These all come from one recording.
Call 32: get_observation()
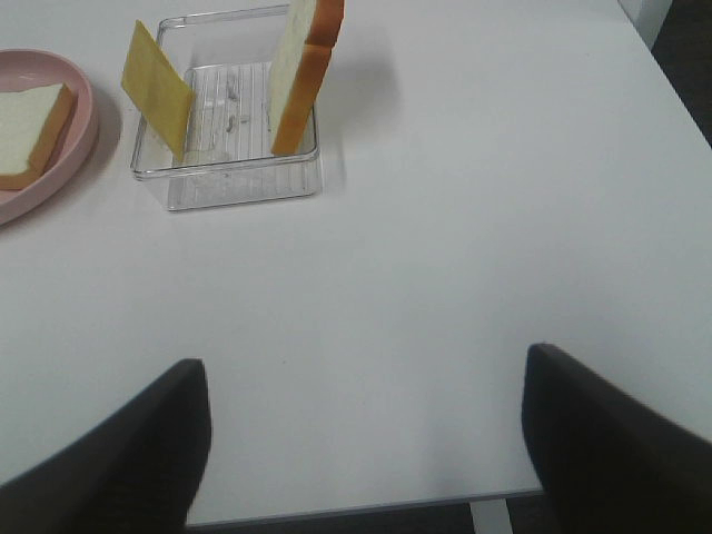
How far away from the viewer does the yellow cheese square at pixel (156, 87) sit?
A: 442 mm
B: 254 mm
A
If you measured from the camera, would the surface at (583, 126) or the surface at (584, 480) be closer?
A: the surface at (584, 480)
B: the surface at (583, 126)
A
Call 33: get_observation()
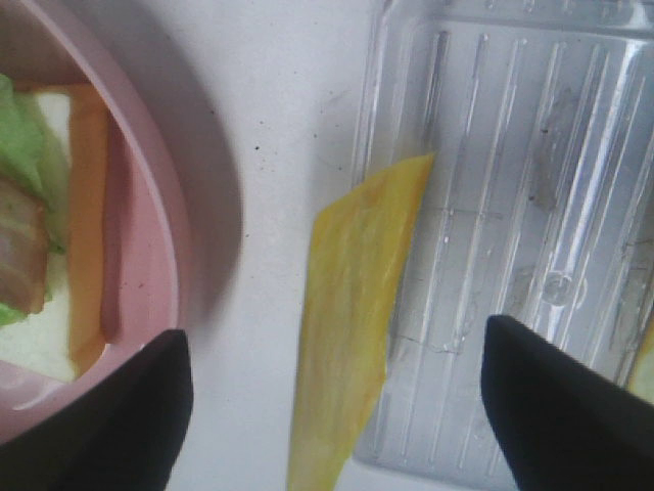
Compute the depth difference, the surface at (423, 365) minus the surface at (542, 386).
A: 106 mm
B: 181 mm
A
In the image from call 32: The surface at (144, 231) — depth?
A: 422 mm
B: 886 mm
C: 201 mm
A
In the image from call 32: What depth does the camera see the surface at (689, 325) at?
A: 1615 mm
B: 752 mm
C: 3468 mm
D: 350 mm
D
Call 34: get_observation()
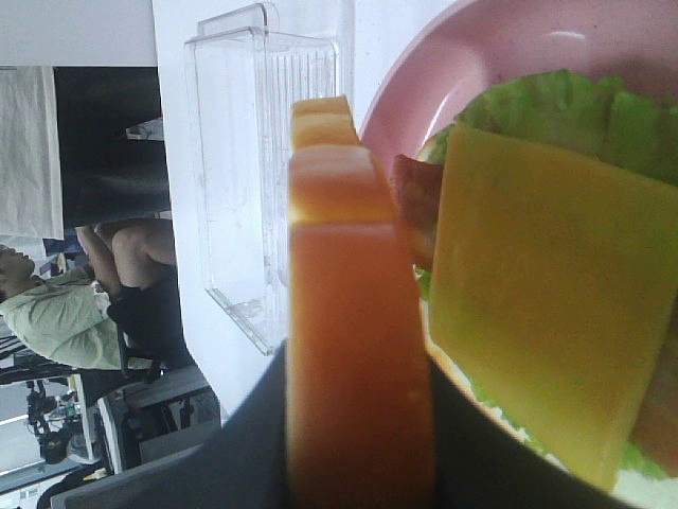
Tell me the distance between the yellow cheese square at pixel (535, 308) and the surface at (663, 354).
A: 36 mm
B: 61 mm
A
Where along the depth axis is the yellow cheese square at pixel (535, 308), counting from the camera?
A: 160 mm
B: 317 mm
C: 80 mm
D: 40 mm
A
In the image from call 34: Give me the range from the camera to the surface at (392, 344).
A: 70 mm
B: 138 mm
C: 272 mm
A
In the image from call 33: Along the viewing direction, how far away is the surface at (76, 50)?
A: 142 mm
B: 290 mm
A
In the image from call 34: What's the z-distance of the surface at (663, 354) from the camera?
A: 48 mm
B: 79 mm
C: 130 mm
C
